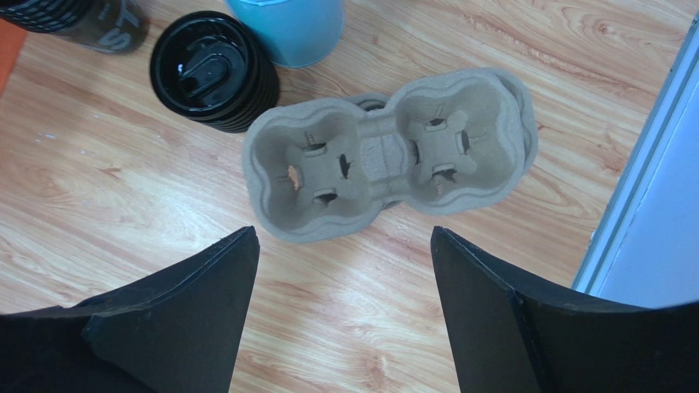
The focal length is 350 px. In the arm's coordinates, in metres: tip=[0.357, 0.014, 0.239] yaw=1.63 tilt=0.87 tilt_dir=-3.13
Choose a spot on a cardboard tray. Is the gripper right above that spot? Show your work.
Cardboard tray: pixel (385, 152)
Where the gripper would land: (338, 215)
Error right in the image ≈ 0.036 m
Error up in the image ≈ 0.048 m
Image right, in the arm's axes = (cos(yaw), sin(yaw)) = (cos(1.63), sin(1.63)) = (-0.059, 0.998)
Image up, in the arm's axes = (-sin(yaw), cos(yaw)) = (-0.998, -0.059)
Move = error right × image right + error up × image up = 0.036 × (-0.059, 0.998) + 0.048 × (-0.998, -0.059) = (-0.050, 0.033) m
Goal = tip + move = (0.357, 0.014) + (-0.050, 0.033) = (0.307, 0.047) m
Distance to move = √((-0.050)² + 0.033²) = 0.060 m
Lined up (within 0.02 m)? 0.060 ≥ 0.02, so no
